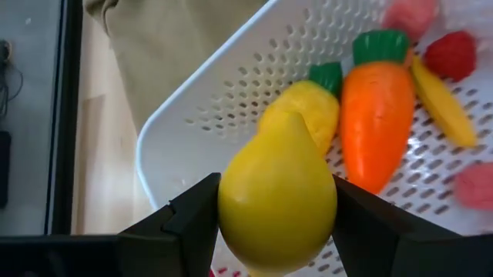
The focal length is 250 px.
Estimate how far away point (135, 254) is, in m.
0.04
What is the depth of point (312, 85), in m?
0.15
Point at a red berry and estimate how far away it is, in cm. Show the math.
Position in the image: (451, 54)
Opposite edges: (442, 38), (465, 77)
Size in the image = √((465 - 442)² + (77 - 38)²) = 45 px
Real size ≈ 2.6 cm
Distance = focal length · real size / size in the image = 250 · 2.6 / 45 = 14.4 cm
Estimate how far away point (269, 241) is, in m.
0.08
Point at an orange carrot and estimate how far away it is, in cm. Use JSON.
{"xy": [377, 115], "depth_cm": 13.5}
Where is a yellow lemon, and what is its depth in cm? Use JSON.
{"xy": [277, 185], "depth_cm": 7.9}
